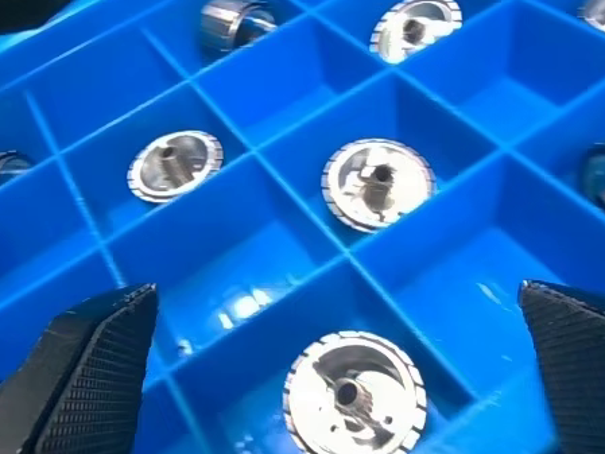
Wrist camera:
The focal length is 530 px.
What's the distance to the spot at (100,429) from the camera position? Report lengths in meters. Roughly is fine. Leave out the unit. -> 0.07
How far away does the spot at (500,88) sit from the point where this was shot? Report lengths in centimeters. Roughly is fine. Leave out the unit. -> 22
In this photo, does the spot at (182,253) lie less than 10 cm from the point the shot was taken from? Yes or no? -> no
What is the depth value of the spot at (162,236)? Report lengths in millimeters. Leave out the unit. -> 173
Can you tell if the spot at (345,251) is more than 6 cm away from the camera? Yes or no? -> yes
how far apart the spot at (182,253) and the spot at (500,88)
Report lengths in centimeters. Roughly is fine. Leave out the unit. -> 14
